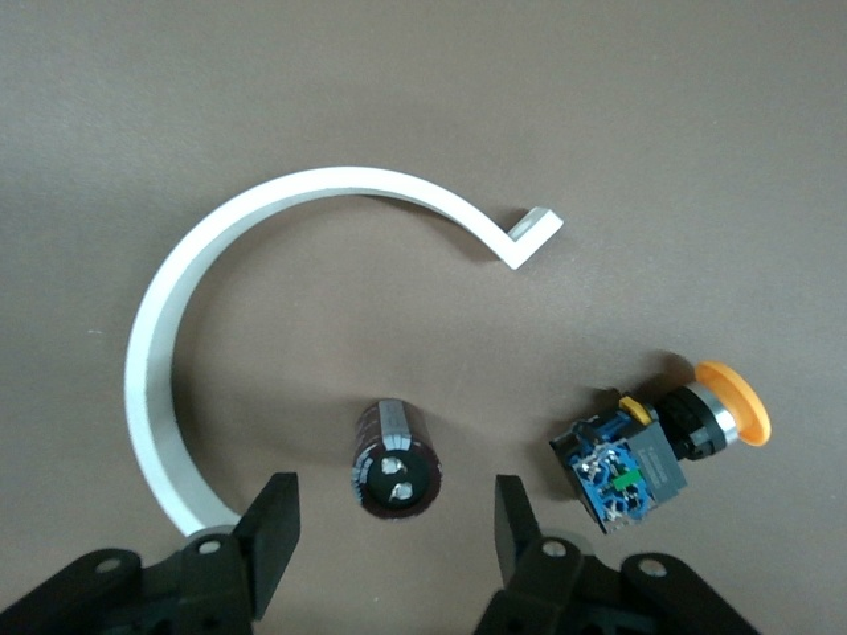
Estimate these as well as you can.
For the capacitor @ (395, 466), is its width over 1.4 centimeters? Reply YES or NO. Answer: YES
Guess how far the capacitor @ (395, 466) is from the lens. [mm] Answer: 166 millimeters
